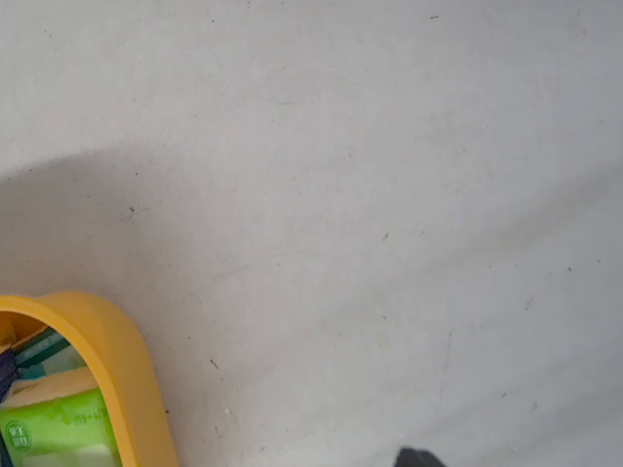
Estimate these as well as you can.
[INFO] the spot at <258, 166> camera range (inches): 9.1
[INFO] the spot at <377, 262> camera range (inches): 9.2
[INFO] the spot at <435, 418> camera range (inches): 9.4
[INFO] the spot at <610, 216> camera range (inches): 9.0
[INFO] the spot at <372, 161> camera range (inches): 9.0
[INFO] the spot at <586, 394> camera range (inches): 9.3
